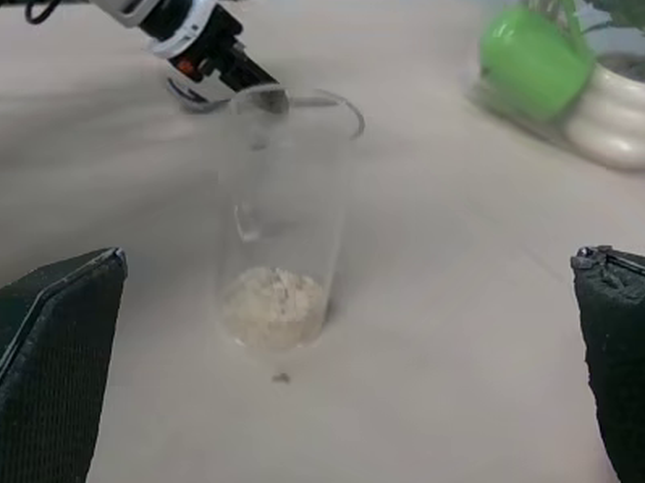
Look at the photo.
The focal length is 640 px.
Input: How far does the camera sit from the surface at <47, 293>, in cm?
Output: 8 cm
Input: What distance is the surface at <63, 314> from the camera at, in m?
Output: 0.08 m
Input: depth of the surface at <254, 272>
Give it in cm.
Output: 32 cm
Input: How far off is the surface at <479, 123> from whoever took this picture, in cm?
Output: 58 cm
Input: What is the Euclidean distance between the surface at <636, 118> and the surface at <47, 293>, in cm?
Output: 54 cm
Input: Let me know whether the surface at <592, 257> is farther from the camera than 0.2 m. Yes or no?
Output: No
